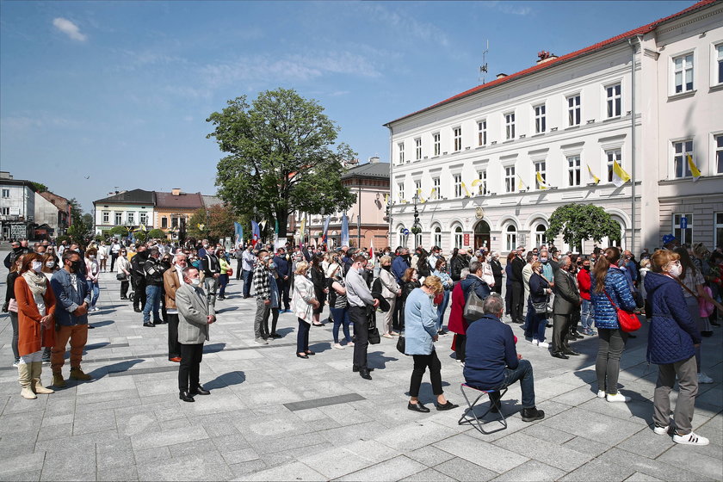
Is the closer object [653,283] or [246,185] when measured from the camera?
[653,283]

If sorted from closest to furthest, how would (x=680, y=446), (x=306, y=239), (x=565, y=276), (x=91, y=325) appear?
(x=680, y=446)
(x=565, y=276)
(x=91, y=325)
(x=306, y=239)

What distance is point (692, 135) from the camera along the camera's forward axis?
93.7 feet

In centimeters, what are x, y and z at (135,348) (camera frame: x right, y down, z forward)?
(-432, 205, 961)

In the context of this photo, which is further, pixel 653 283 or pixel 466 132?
pixel 466 132

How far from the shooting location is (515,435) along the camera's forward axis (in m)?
5.23

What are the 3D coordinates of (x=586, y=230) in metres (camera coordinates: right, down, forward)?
(11.43, -0.55, 25.50)

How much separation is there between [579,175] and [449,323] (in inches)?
1117

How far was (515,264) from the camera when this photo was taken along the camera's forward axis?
515 inches

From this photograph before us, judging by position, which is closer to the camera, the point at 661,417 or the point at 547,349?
the point at 661,417

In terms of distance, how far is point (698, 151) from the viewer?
28.3 metres

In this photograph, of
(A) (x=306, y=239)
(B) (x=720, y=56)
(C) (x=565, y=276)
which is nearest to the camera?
(C) (x=565, y=276)

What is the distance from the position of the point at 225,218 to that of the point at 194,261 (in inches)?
2499

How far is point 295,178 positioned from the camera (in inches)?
1810

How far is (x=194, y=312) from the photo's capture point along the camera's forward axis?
6.49 m

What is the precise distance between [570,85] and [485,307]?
109ft

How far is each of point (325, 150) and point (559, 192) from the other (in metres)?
20.5

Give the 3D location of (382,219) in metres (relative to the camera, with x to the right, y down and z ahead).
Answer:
(2.86, -2.86, 68.06)

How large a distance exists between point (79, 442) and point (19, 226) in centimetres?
7143

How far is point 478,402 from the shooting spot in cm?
640

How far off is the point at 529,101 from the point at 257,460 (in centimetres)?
3687

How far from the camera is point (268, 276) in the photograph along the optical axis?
35.2 ft

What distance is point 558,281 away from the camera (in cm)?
906
